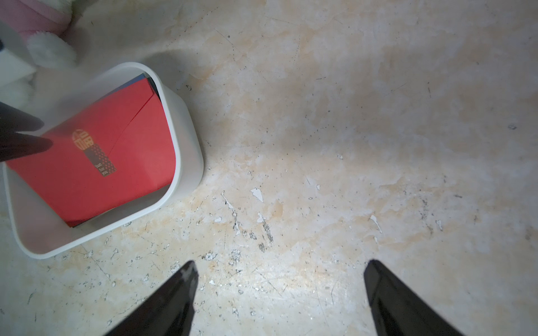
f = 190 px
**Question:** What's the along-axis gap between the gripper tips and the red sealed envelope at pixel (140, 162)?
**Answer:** 13.7 centimetres.

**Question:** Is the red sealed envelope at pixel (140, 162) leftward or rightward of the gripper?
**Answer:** From what I can see, left.

